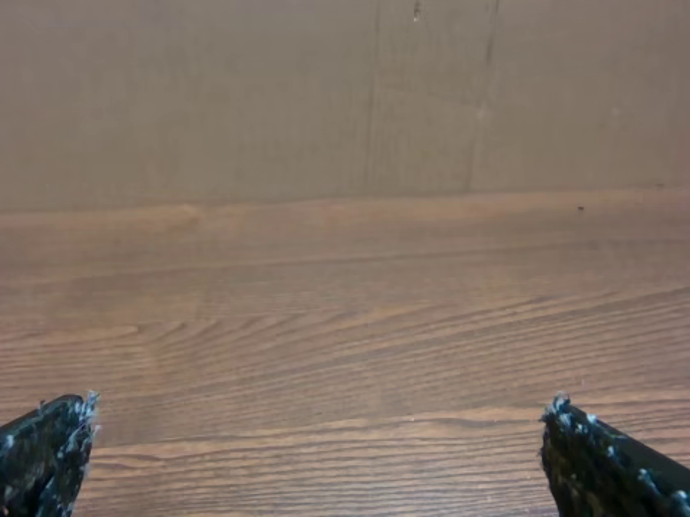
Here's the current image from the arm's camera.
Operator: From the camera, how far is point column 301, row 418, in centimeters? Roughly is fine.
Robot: around 31 cm
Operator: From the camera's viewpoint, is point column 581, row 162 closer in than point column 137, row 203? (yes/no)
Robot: no
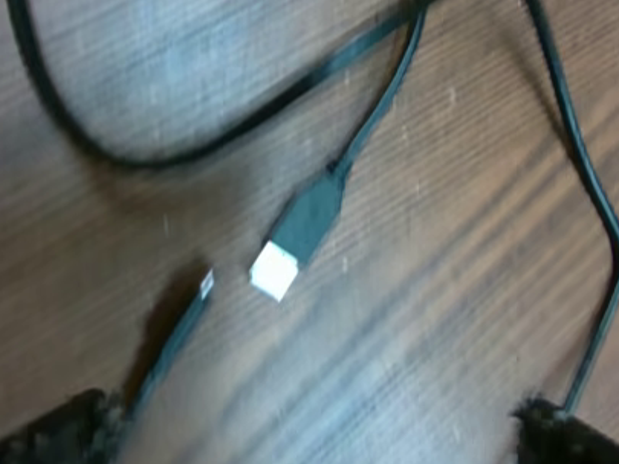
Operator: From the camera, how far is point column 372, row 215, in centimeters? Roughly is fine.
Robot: around 17 cm
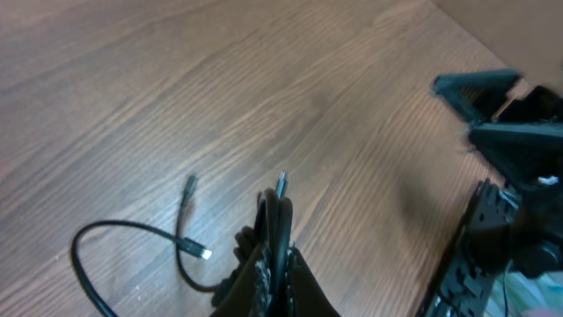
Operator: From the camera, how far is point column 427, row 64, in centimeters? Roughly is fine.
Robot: around 63 cm
